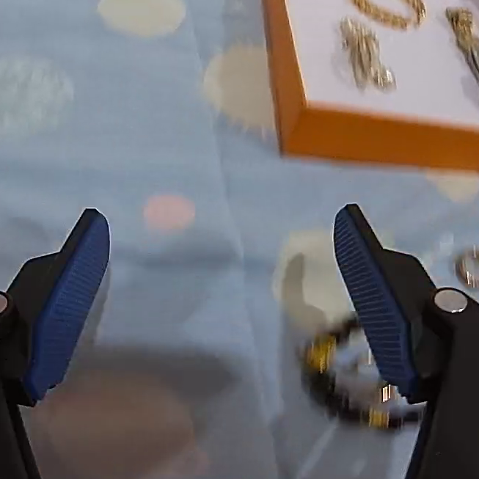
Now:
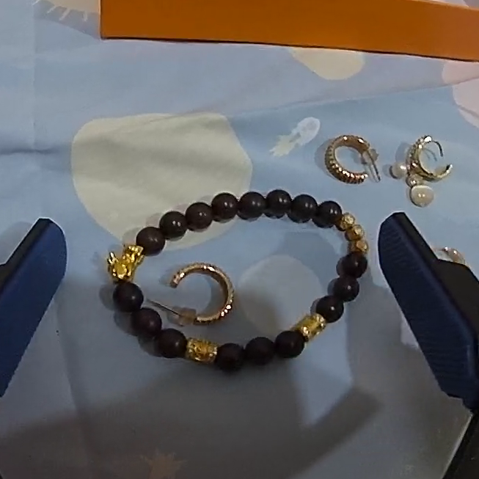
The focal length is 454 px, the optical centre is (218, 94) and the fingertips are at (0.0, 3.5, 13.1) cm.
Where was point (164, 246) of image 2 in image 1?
[347, 343]
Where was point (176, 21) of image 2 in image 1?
[348, 149]
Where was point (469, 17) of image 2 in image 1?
out of view
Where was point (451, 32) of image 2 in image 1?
out of view
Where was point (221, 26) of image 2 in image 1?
[376, 151]
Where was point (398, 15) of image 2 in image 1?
out of view
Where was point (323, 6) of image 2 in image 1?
[461, 143]
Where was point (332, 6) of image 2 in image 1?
[467, 143]
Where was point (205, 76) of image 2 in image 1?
[367, 197]
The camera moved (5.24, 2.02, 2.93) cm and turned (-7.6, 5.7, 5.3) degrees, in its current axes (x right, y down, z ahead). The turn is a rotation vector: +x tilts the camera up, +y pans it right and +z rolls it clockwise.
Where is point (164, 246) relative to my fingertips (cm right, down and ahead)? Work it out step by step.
In image 1: (347, 343)
Lens distortion: too large to triangulate
Depth ≈ 12.1 cm
Right of the camera ≈ -1.5 cm
Down from the camera ≈ 4.2 cm
Offset = (right, down, depth) − fingertips = (-1.5, 4.2, 12.1) − (0.0, 3.5, 13.1) = (-1.5, 0.7, -1.0) cm
If I closed now, would that point be between the fingertips? yes
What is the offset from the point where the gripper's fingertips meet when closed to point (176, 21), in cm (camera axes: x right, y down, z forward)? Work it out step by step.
In image 1: (348, 149)
Lens distortion: small
Without the rotation = (348, 149) rotated by (7.6, -5.7, -5.3) degrees = (301, 78)
Shift in x = 301 − 176 = 125 px
Pixels from centre = 301 − 218 = 83 px
Depth = (focal length × move right − pixels from centre × move ahead) ÷ shift = (454 × 5.24 − 83 × 2.93) ÷ 125 = (2378.96 − 243.19) ÷ 125 = 2135.77 ÷ 125 = 17.1 cm
Right of the camera = (x − centre x) × depth ÷ focal length = (176 − 218) × 17.1 ÷ 454 = -1.6 cm
Down from the camera = (y − centre y) × depth ÷ focal length = (21 − 94) × 17.1 ÷ 454 = -2.7 cm
Offset = (right, down, depth) − fingertips = (-1.6, -2.7, 17.1) − (0.0, 3.5, 13.1) = (-1.6, -6.2, 4.0) cm
If I closed now, would that point be between the fingertips? no
